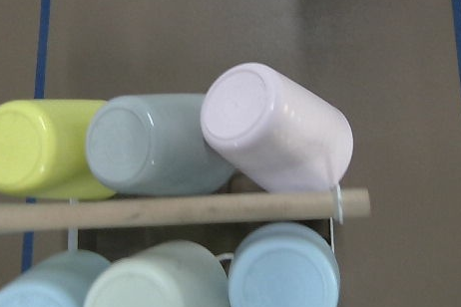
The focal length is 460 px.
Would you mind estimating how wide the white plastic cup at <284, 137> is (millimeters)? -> 63 mm
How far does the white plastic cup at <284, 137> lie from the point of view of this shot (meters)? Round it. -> 0.26 m
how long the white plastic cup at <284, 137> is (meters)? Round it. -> 0.10 m
